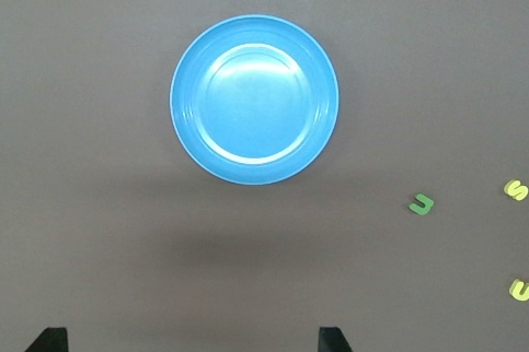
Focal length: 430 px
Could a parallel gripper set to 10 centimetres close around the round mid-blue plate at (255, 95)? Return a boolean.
false
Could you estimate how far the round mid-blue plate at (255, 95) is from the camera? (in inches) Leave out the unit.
20.2
